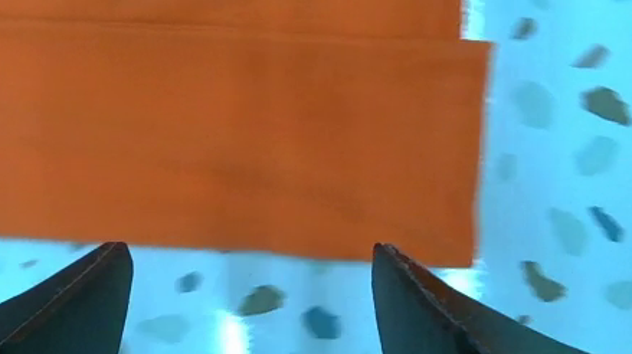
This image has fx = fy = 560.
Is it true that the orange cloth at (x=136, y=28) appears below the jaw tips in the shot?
No
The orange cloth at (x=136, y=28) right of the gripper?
No
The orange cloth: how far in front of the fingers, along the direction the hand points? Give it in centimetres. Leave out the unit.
11.8
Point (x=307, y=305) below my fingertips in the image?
Yes
